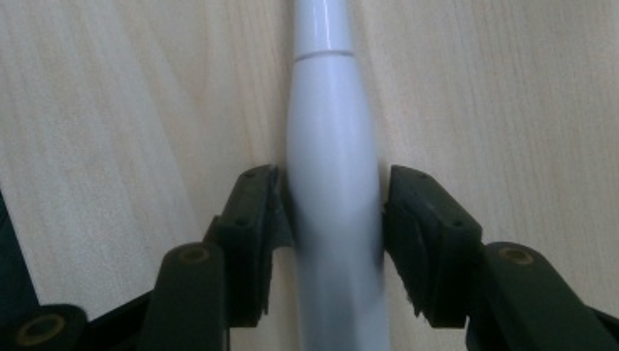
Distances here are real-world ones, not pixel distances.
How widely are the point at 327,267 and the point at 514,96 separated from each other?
3.29 inches

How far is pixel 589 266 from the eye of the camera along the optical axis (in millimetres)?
132

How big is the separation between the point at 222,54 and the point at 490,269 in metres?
0.09

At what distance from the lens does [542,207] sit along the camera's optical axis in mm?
126

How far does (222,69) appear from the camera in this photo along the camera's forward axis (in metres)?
0.11

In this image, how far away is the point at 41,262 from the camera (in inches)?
4.36

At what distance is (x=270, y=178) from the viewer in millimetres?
89

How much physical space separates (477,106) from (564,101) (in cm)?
3.0

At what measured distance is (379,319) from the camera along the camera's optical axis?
91mm

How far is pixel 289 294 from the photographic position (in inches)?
4.49

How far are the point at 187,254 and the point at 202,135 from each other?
0.05 metres

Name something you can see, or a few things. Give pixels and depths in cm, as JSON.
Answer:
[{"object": "toothbrush", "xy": [332, 111], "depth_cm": 8.5}]

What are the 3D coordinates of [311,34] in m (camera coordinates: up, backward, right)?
(0.033, -0.086, 0.000)

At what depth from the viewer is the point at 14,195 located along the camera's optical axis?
0.11 m

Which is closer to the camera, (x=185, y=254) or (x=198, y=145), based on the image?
(x=185, y=254)

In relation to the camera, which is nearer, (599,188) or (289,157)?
(289,157)

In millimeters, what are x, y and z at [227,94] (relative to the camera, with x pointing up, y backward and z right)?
(24, -109, -25)

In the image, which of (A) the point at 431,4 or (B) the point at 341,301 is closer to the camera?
(B) the point at 341,301
